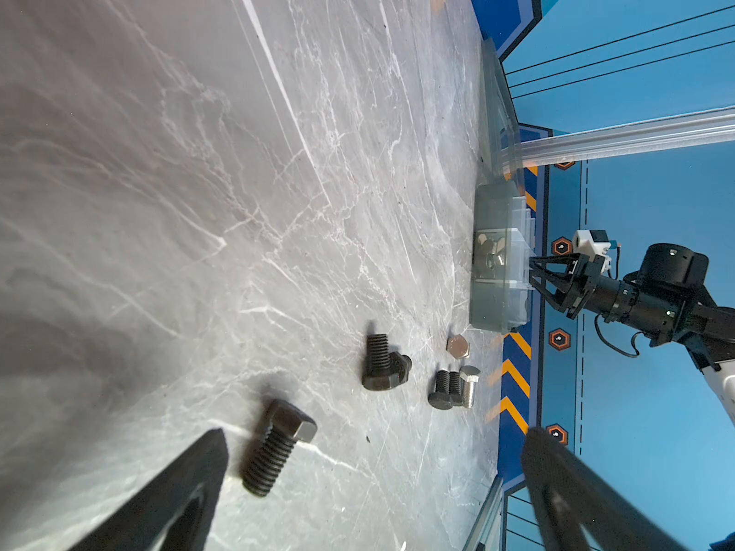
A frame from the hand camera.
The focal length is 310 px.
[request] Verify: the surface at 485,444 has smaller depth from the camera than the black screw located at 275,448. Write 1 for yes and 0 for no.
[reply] 0
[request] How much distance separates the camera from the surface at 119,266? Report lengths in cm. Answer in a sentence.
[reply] From the viewpoint of this photo, the surface at 119,266 is 10 cm away.
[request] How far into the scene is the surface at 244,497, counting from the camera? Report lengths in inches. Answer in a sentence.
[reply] Seen from the camera, the surface at 244,497 lies at a depth of 6 in.
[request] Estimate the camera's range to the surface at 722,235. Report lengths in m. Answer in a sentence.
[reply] The surface at 722,235 has a depth from the camera of 0.56 m.
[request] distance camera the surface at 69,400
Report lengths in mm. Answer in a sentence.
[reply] From where the picture was taken, the surface at 69,400 is about 91 mm away.
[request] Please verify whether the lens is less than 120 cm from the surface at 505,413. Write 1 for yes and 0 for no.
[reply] 1
